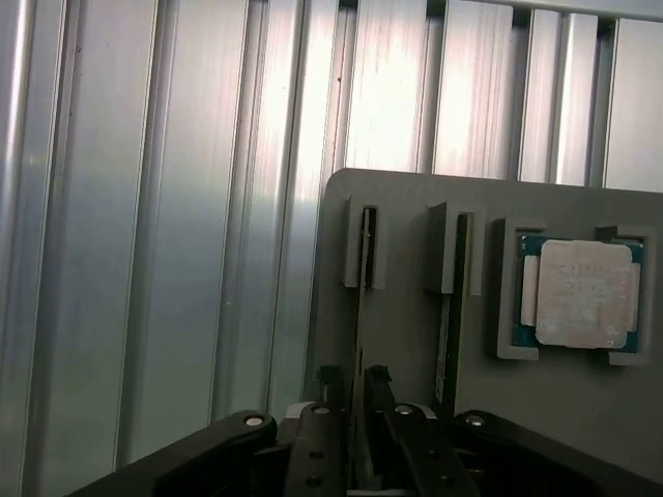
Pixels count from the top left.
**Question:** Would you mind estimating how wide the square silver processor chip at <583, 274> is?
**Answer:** roughly 3.8 cm

